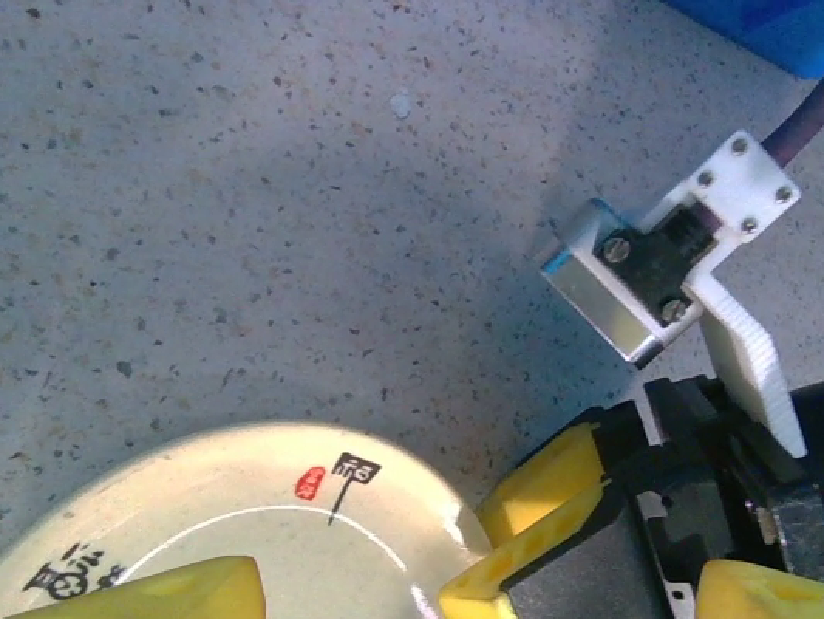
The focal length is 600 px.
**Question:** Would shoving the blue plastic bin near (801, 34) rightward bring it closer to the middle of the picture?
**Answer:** No

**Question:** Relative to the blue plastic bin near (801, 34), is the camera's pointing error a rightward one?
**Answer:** No

